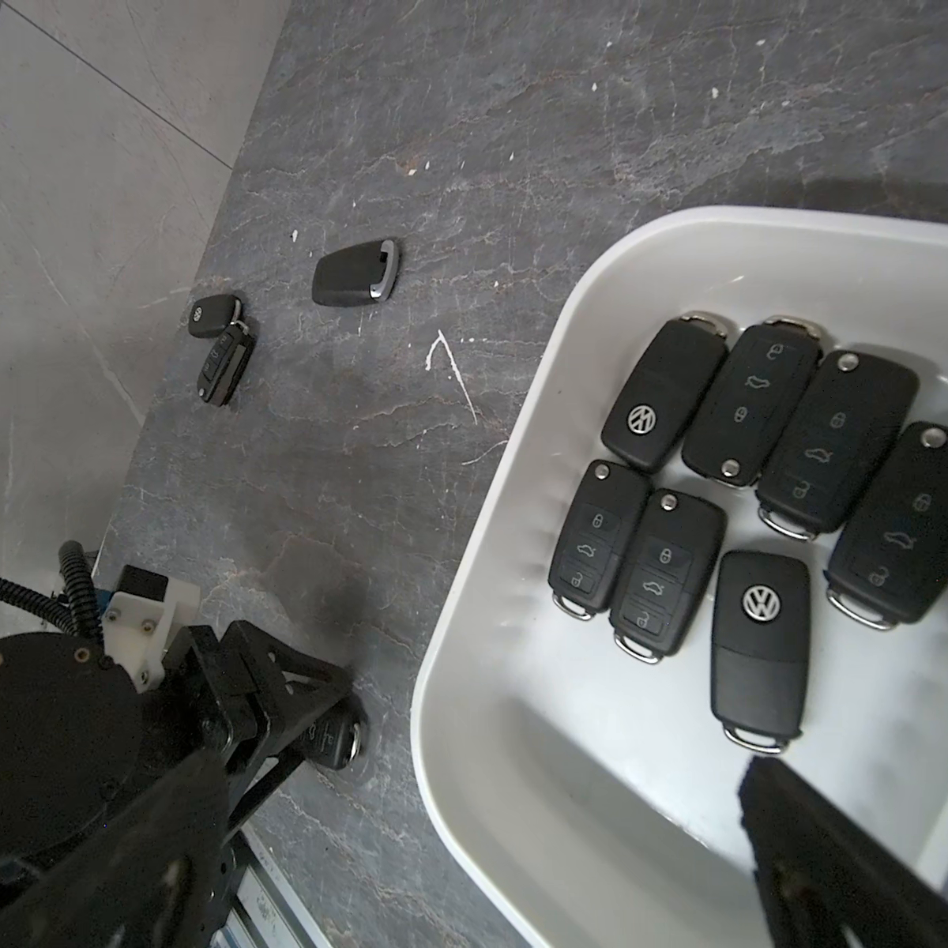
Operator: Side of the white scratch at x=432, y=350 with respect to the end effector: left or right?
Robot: left
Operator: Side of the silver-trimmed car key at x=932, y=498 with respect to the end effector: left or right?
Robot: right
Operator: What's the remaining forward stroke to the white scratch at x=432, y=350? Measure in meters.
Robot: about 0.277 meters
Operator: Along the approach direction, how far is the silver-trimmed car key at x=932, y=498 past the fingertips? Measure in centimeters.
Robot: about 9.5 centimeters
